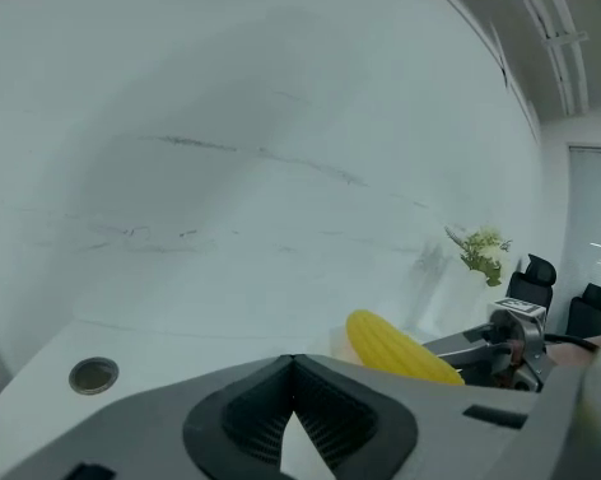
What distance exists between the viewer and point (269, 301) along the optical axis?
314mm

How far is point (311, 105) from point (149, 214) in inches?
11.84

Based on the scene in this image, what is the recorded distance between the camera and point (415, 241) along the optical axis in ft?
1.400

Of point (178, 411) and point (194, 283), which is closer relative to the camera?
point (178, 411)

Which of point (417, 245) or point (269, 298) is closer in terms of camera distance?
point (269, 298)

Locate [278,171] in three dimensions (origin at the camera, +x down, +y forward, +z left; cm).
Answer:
(-10.6, 28.9, 3.3)

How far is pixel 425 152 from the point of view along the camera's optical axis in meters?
0.399

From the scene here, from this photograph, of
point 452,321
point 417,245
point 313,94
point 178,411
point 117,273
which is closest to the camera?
point 178,411

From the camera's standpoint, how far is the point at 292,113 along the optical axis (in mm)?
282

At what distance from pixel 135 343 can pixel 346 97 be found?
56.6 cm

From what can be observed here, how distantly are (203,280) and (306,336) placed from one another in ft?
0.738

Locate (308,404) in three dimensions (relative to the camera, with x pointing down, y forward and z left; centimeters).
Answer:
(8.4, 7.8, -0.6)

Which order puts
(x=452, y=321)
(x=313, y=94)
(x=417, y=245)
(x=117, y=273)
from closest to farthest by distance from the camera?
(x=117, y=273) < (x=313, y=94) < (x=417, y=245) < (x=452, y=321)

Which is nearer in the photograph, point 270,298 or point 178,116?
point 178,116

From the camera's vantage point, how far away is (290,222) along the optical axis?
309 mm

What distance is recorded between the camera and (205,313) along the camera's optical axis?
0.275m

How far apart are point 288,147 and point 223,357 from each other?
37.7 cm

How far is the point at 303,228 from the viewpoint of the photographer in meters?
0.319

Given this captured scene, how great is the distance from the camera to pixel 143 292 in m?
0.232

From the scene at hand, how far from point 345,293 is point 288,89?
378mm

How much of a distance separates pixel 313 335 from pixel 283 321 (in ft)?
0.261

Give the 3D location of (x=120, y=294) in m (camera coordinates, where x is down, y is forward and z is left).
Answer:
(0.077, 0.217, 0.276)

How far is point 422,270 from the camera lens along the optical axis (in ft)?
1.494
